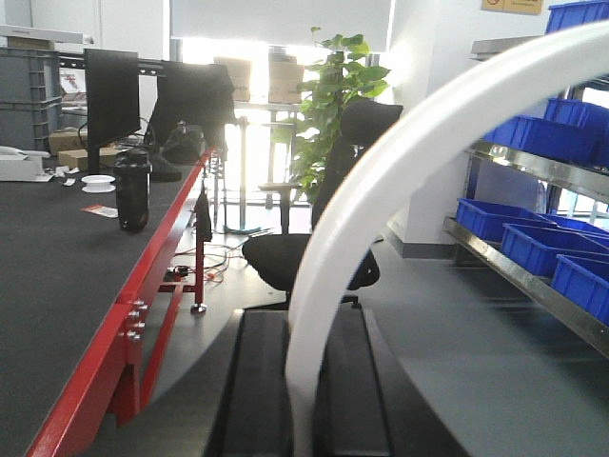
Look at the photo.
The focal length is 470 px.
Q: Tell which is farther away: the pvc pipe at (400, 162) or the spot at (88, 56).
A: the spot at (88, 56)
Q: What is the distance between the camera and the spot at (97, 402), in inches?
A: 26.8 in
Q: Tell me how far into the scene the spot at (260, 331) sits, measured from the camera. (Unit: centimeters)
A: 9.8 cm
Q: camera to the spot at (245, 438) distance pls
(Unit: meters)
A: 0.076 m
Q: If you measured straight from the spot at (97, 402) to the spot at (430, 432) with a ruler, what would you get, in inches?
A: 28.5 in
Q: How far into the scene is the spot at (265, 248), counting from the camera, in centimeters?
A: 209.1 cm
